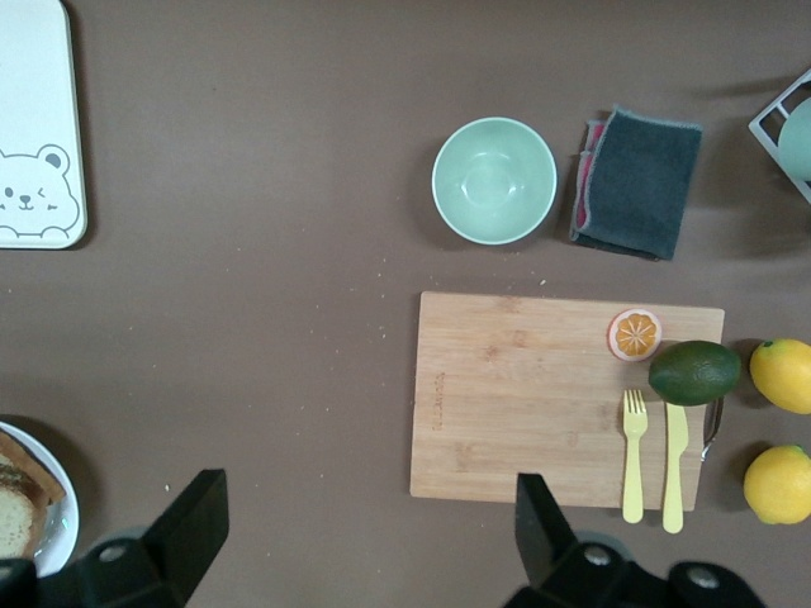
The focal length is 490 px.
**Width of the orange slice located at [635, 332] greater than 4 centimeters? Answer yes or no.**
yes

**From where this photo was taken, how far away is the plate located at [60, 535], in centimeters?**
Seen from the camera, the plate located at [60, 535] lies at a depth of 56.8 centimeters.

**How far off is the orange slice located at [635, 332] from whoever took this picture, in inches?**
The distance between the lens and the orange slice located at [635, 332] is 20.6 inches.

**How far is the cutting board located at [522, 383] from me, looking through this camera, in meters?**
The distance between the lens and the cutting board located at [522, 383] is 0.538 meters.

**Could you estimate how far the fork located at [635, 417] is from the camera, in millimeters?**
Seen from the camera, the fork located at [635, 417] lies at a depth of 530 millimeters.

